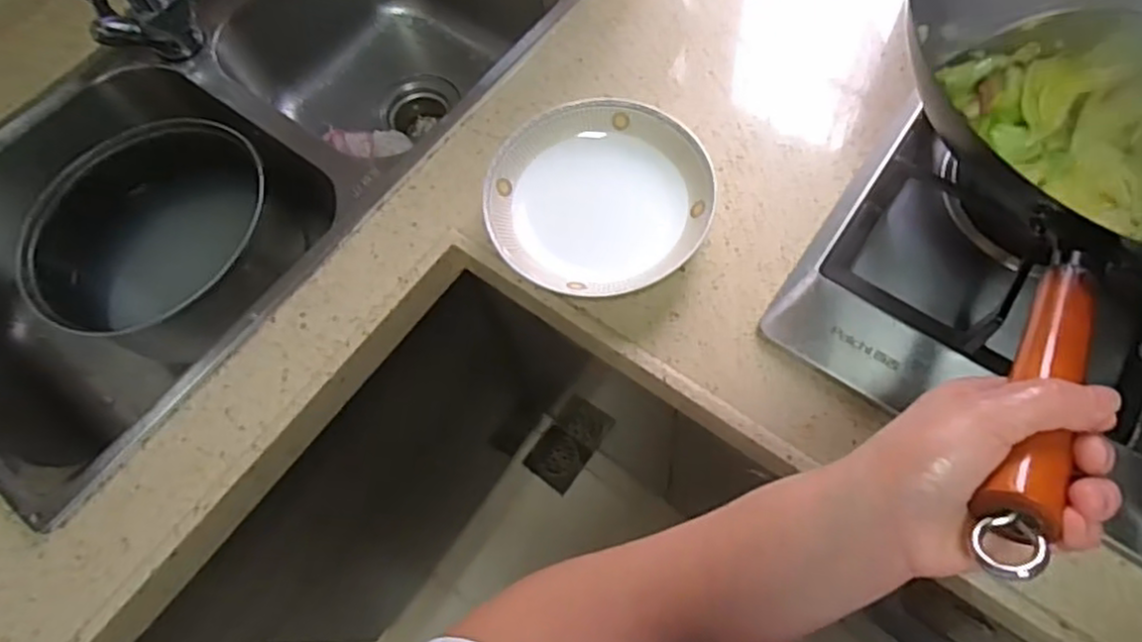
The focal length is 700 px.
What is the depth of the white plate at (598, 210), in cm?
59.2
